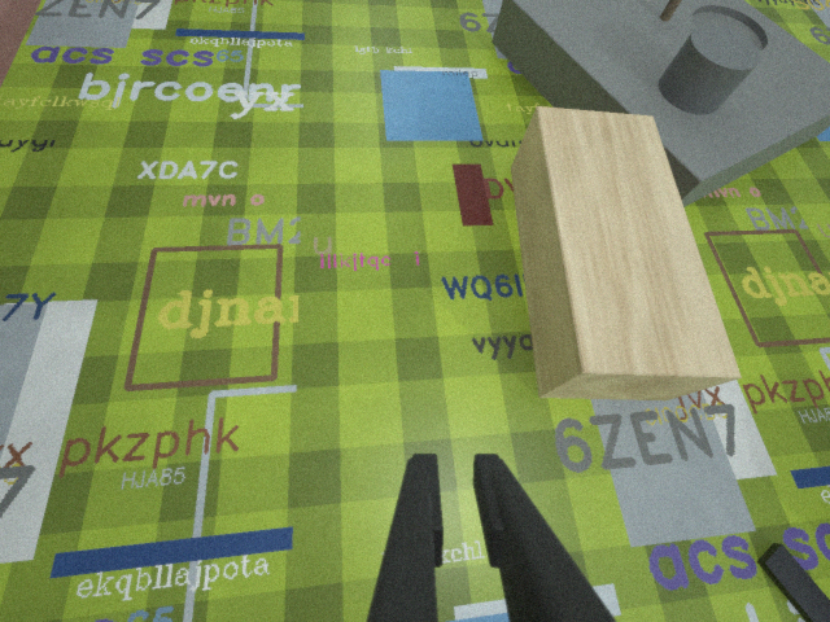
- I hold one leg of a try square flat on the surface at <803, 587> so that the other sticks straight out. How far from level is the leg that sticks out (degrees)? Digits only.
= 90
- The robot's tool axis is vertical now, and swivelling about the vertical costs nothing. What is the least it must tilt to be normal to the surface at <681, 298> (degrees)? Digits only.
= 0
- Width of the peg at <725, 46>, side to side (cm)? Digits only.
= 3.8
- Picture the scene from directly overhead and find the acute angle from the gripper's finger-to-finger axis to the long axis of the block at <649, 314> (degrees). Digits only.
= 90
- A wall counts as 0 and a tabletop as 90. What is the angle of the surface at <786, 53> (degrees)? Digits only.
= 90
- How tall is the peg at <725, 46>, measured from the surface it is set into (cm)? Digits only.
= 2.7
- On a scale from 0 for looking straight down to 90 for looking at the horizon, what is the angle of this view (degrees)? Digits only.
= 25
